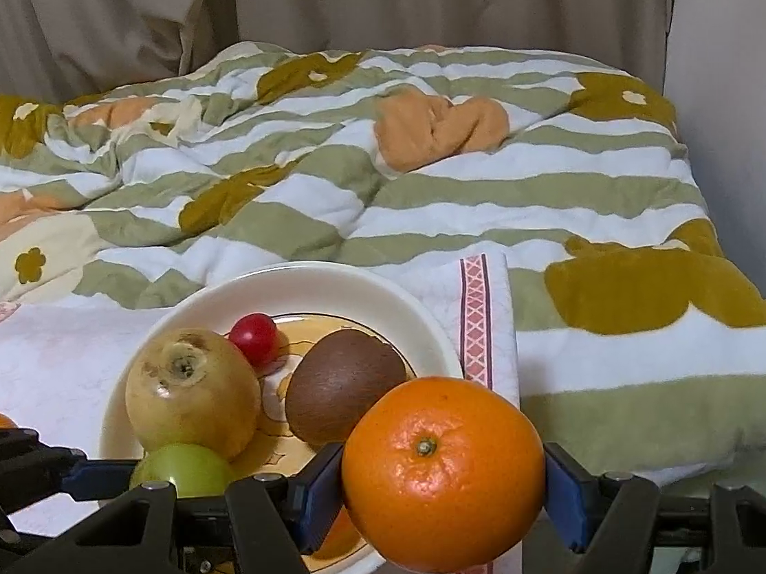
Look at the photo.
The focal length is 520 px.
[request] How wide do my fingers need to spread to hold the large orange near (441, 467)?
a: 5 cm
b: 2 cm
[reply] a
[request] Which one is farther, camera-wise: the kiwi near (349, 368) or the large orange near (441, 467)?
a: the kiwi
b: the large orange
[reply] a
